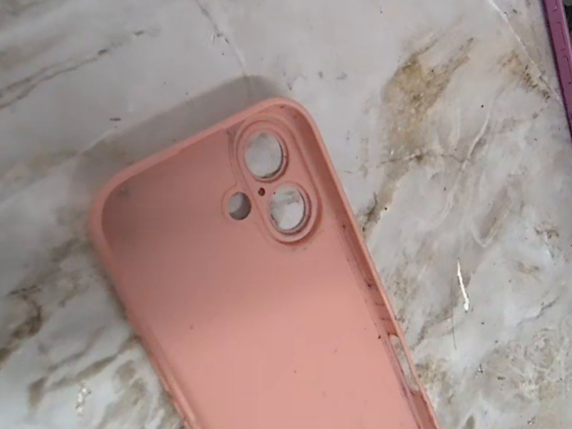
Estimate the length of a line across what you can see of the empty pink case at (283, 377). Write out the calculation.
True size ≈ 7.8 cm
Edges: (186, 426), (396, 322)
Size in pixels = √((396 − 186)² + (426 − 322)²) = 234 px
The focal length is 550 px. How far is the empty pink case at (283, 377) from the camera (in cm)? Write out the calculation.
Distance = focal length × true size / size in pixels = 550 × 7.8 / 234 = 18.3 cm
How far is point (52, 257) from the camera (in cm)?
14.4
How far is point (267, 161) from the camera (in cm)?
17.7
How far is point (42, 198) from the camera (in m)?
0.144
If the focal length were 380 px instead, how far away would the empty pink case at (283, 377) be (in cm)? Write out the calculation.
Distance = focal length × true size / size in pixels = 380 × 7.8 / 234 = 12.7 cm
